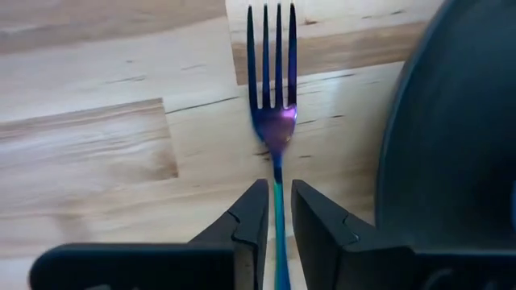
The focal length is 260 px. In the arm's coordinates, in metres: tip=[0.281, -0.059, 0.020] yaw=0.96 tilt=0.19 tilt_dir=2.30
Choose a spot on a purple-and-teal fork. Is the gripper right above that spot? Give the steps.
Purple-and-teal fork: pixel (274, 121)
Where the gripper would land: (276, 172)
Offset right in the picture ≈ 0.000 m
Offset up in the picture ≈ 0.028 m
Picture right, in the arm's axes = (cos(yaw), sin(yaw)) = (cos(0.96), sin(0.96)) = (0.574, 0.819)
Picture up, in the arm's axes = (-sin(yaw), cos(yaw)) = (-0.819, 0.574)
Move = offset right × picture right + offset up × picture up = 0.000 × (0.574, 0.819) + 0.028 × (-0.819, 0.574) = (-0.023, 0.016) m
Goal = tip + move = (0.281, -0.059) + (-0.023, 0.016) = (0.258, -0.043) m
Distance to move = √((-0.023)² + 0.016²) = 0.028 m
Lined up (within 0.02 m)? 0.028 ≥ 0.02, so no
